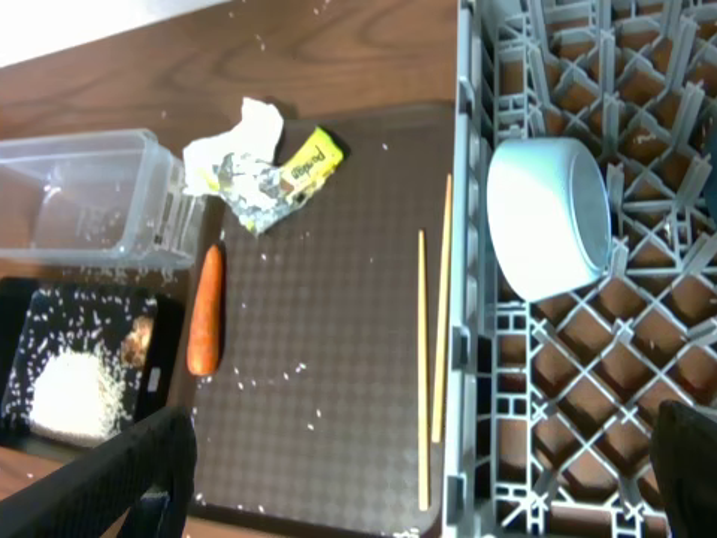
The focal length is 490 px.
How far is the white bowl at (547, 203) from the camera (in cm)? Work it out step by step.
Physical size ~ 10.2 cm
Edges: (534, 140), (564, 292)
Apparent size = sqrt((564 - 534)**2 + (292 - 140)**2) = 155 px
Distance = focal length * physical size / apparent size = 490 * 10.2 / 155 = 32.2 cm
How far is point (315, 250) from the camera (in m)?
0.492
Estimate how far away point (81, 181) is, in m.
0.637
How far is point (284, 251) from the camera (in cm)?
50.4
